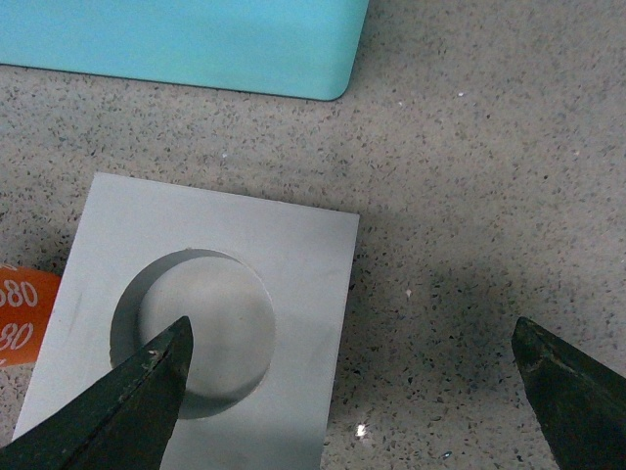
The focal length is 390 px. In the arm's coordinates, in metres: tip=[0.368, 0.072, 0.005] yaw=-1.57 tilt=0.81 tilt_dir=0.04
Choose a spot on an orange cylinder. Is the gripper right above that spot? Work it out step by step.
Orange cylinder: at (26, 289)
Spot straight below the gripper: (342, 330)
Gap right in the picture ~ -0.133 m
Gap up in the picture ~ 0.018 m
Picture right, in the arm's axes = (cos(yaw), sin(yaw)) = (cos(-1.57), sin(-1.57)) = (0.001, -1.000)
Picture up, in the arm's axes = (-sin(yaw), cos(yaw)) = (1.000, 0.001)
Move = gap right * picture right + gap up * picture up = -0.133 * (0.001, -1.000) + 0.018 * (1.000, 0.001) = (0.018, 0.133) m
Target = tip + move = (0.368, 0.072) + (0.018, 0.133) = (0.386, 0.205) m
Length of the move = sqrt(0.018**2 + 0.133**2) = 0.134 m
Lined up (within 0.02 m)? 0.134 >= 0.02, so no
